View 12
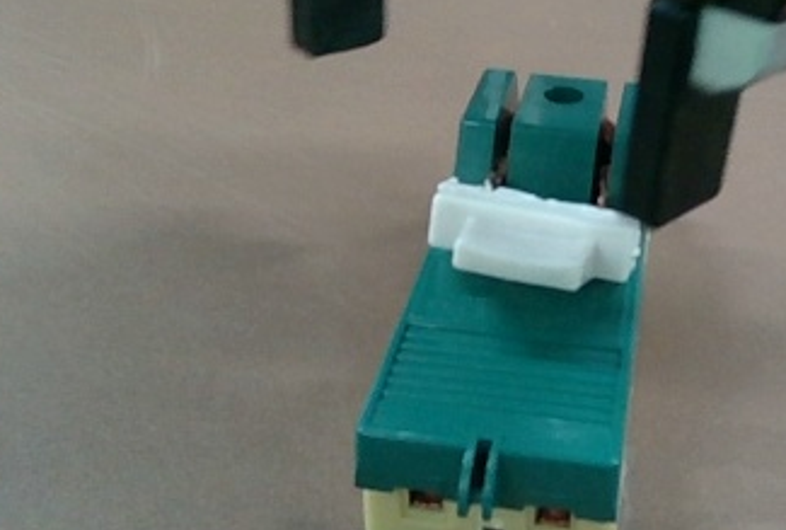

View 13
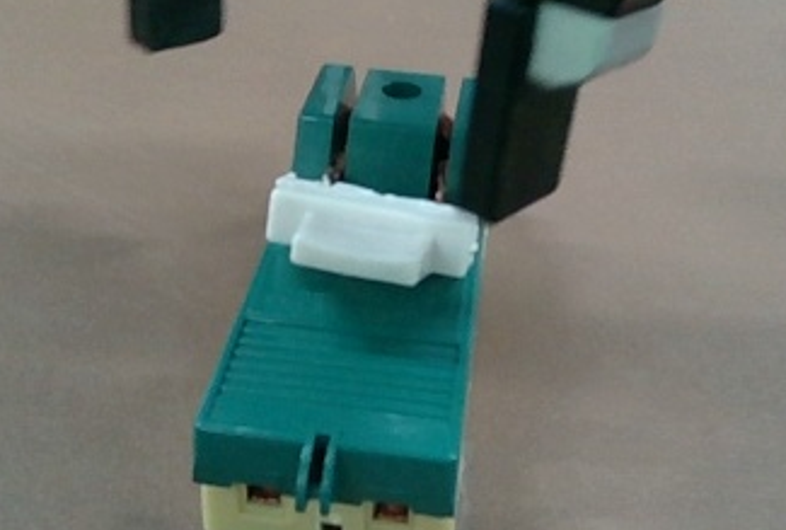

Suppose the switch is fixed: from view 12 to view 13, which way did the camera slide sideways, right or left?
right

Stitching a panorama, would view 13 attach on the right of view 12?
yes

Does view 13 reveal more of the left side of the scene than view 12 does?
no

